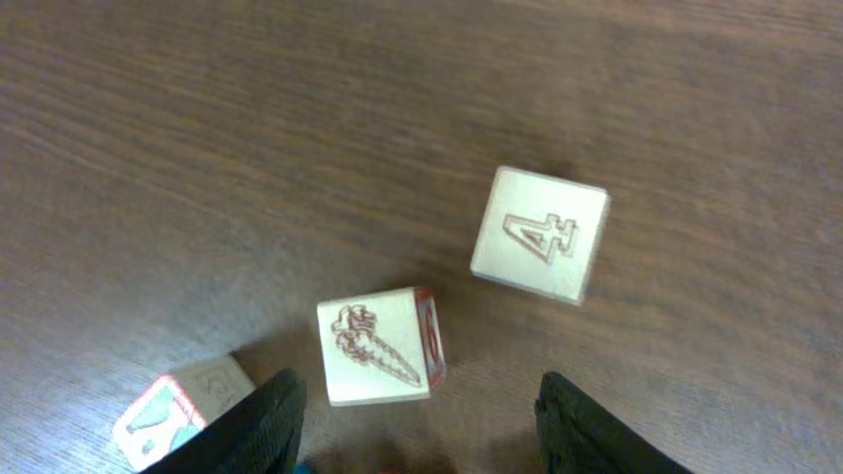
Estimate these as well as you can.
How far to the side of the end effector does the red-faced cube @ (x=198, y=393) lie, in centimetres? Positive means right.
-7
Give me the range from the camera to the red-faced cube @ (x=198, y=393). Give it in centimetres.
14
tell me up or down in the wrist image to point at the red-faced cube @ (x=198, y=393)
down
